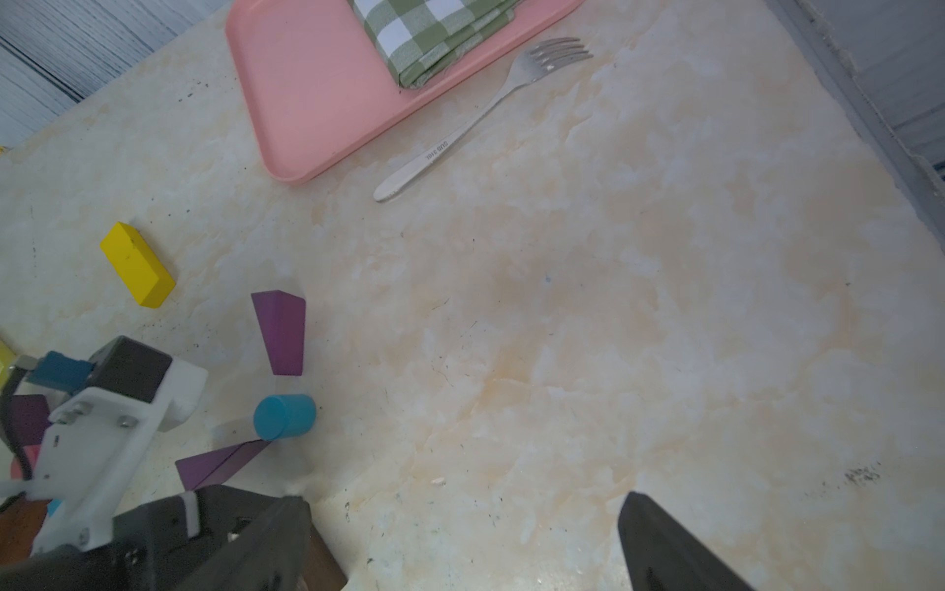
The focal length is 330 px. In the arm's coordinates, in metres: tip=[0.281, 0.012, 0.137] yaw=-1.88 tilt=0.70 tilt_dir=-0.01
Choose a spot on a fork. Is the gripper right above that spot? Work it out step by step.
Fork: at (559, 52)
Where the gripper would land: (514, 437)
Gap right in the image ≈ 0.039 m
Gap up in the image ≈ 0.259 m
Image right, in the arm's axes = (cos(yaw), sin(yaw)) = (cos(-1.88), sin(-1.88)) = (-0.304, -0.953)
Image up, in the arm's axes = (-sin(yaw), cos(yaw)) = (0.953, -0.304)
Move = gap right × image right + gap up × image up = 0.039 × (-0.304, -0.953) + 0.259 × (0.953, -0.304) = (0.235, -0.116) m
Goal = tip + move = (0.281, 0.012) + (0.235, -0.116) = (0.516, -0.104) m
Distance to move = √(0.235² + (-0.116)²) = 0.262 m
Lined up (within 0.02 m)? 0.262 ≥ 0.02, so no
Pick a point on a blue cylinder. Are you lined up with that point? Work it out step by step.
Blue cylinder: at (283, 417)
Where the gripper would land: (514, 437)
Gap right in the image ≈ -0.152 m
Gap up in the image ≈ 0.009 m
Image right, in the arm's axes = (cos(yaw), sin(yaw)) = (cos(-1.88), sin(-1.88)) = (-0.304, -0.953)
Image up, in the arm's axes = (-sin(yaw), cos(yaw)) = (0.953, -0.304)
Move = gap right × image right + gap up × image up = -0.152 × (-0.304, -0.953) + 0.009 × (0.953, -0.304) = (0.055, 0.142) m
Goal = tip + move = (0.281, 0.012) + (0.055, 0.142) = (0.336, 0.154) m
Distance to move = √(0.055² + 0.142²) = 0.152 m
Lined up (within 0.02 m)? 0.152 ≥ 0.02, so no
